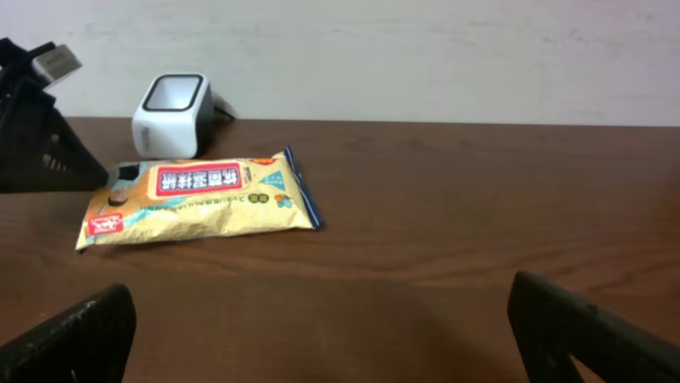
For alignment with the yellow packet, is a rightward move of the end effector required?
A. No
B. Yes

A

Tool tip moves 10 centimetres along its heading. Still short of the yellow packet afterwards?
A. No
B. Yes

B

